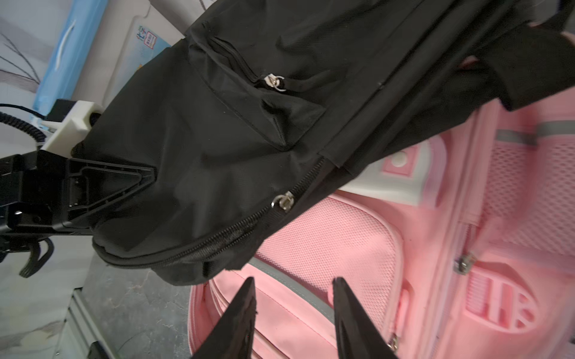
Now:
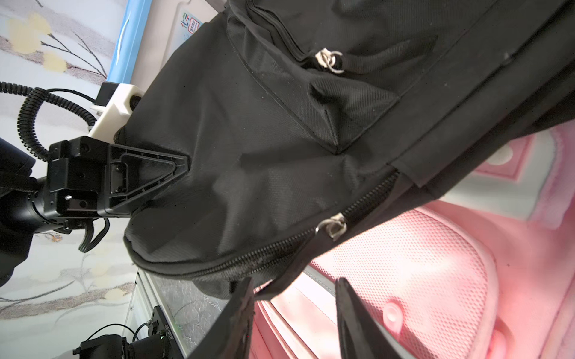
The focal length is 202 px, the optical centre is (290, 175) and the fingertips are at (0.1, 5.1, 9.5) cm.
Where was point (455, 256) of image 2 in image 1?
[375, 237]
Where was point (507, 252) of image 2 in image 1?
[409, 230]
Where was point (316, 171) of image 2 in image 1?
[270, 164]
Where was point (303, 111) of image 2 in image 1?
[258, 121]
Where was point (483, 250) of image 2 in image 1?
[393, 229]
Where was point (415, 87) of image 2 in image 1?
[335, 101]
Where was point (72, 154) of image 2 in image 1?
[27, 167]
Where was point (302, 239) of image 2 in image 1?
[262, 213]
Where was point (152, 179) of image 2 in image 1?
[116, 190]
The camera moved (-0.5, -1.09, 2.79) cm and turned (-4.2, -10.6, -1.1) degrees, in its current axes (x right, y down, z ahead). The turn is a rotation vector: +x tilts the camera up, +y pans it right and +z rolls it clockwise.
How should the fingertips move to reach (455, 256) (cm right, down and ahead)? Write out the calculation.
Same point in image 1: (375, 237)
Lens distortion: small
Without the rotation = (375, 237) rotated by (4.2, 10.6, 1.1) degrees = (420, 229)
Parallax in x = 420 − 455 = -35 px
Pixels from centre = 420 − 290 = 130 px
Depth = (focal length × move right − pixels from centre × move ahead) / parallax = (202 × (-0.5) − 130 × 2.79) / (-35) = (-101 − 362.7) / (-35) = -463.7 / (-35) = 13.2 cm
Right of the camera ≈ 10.8 cm
Down from the camera ≈ 5.0 cm
From the fingertips = (right, down, depth) − fingertips = (10.8, 5.0, 13.2) − (0.1, 5.1, 9.5) = (10.7, -0.1, 3.7) cm
Between the fingers? no
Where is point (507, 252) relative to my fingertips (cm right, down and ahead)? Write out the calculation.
Same point in image 1: (409, 230)
Lens distortion: small
Without the rotation = (409, 230) rotated by (4.2, 10.6, 1.1) degrees = (462, 224)
Parallax in x = 462 − 507 = -45 px
Pixels from centre = 462 − 290 = 172 px
Depth = (focal length × move right − pixels from centre × move ahead) / parallax = (202 × (-0.5) − 172 × 2.79) / (-45) = (-101 − 479.88) / (-45) = -580.88 / (-45) = 12.9 cm
Right of the camera ≈ 13.9 cm
Down from the camera ≈ 4.6 cm
From the fingertips = (right, down, depth) − fingertips = (13.9, 4.6, 12.9) − (0.1, 5.1, 9.5) = (13.8, -0.5, 3.4) cm
Between the fingers? no
